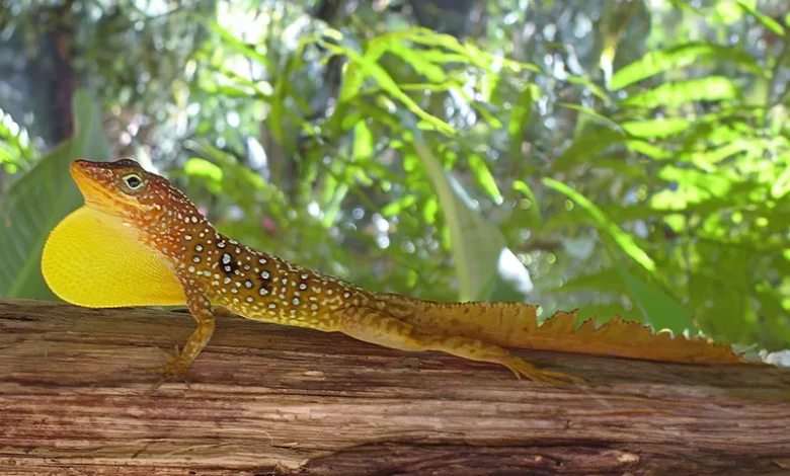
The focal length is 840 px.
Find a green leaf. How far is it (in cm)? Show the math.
Location: (474, 240)
Edges: (415, 139), (508, 295)
Span in the image = √((508 - 415)² + (295 - 139)²) = 182 px
Physical span ≈ 5.9 cm
Distance = focal length × physical span / span in the image = 840 × 5.9 / 182 = 27.2 cm
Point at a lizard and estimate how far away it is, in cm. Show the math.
Location: (280, 291)
Edges: (52, 235), (735, 362)
Span in the image = √((735 - 52)² + (362 - 235)²) = 695 px
Physical span ≈ 19.3 cm
Distance = focal length × physical span / span in the image = 840 × 19.3 / 695 = 23.3 cm
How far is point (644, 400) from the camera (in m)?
0.224
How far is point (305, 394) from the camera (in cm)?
21.1
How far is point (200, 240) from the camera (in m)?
0.236
